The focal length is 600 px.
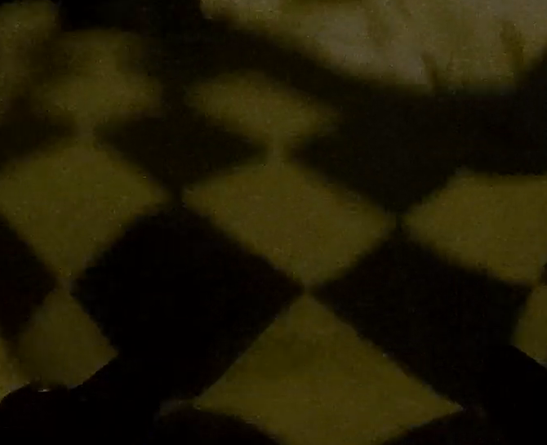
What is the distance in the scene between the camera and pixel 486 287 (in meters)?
0.16

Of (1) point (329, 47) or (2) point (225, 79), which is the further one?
(1) point (329, 47)

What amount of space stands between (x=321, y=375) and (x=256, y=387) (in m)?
0.02

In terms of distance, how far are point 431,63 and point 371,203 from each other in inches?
9.05

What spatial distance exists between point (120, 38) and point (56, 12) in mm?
75

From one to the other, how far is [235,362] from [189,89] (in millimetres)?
163

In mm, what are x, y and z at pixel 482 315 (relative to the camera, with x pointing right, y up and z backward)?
(56, -25, -156)

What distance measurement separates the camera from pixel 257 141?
0.23 m

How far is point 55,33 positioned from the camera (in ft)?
1.17

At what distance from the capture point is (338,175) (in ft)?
0.69

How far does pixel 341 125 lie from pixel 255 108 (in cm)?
4.0

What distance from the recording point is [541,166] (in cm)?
20.2

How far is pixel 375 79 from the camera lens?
0.34 metres

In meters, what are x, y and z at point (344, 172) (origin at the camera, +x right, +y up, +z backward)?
(0.025, 0.018, -0.214)

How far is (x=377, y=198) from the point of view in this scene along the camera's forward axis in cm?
20.0

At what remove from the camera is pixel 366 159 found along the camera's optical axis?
0.723 feet

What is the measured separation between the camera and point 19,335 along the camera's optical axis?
15.7cm

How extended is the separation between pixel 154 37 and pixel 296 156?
172 millimetres

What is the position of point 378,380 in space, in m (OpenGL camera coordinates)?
(0.025, -0.038, -0.143)
